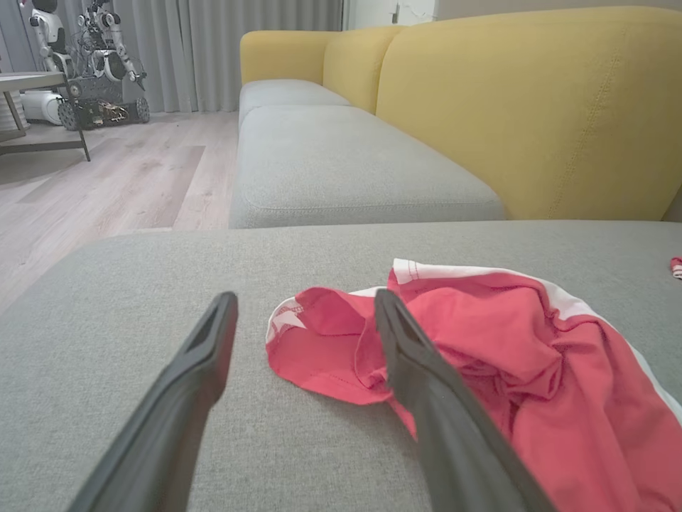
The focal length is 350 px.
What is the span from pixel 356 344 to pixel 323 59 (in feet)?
9.167

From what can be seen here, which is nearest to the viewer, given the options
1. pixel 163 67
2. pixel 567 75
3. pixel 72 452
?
pixel 72 452

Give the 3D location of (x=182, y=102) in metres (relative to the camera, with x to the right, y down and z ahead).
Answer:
(-1.576, -1.537, 3.356)

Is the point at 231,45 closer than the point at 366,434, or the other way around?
the point at 366,434

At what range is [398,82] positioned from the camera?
137.7 centimetres

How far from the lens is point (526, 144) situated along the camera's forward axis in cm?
75.7

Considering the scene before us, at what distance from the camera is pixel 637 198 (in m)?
0.726

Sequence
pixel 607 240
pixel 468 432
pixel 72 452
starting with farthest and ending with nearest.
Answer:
pixel 607 240, pixel 72 452, pixel 468 432

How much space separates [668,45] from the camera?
59.5cm

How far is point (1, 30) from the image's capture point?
8.738 feet

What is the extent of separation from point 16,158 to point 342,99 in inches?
78.77

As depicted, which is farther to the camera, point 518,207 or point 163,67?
point 163,67

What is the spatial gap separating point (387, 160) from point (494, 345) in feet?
2.128

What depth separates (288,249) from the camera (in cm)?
42.5

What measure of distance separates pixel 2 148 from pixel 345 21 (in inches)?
111.60

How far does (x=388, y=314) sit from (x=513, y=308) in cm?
17.9

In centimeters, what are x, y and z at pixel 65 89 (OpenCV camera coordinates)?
(-214.7, -130.8, 248.0)

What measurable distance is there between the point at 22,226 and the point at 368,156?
4.382ft

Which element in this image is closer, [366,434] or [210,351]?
[210,351]

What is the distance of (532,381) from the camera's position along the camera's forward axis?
0.217 m

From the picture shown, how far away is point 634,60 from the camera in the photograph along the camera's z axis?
1.971ft

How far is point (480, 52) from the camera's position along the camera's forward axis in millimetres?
902

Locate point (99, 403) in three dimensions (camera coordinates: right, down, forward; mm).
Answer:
(-172, 106, 224)
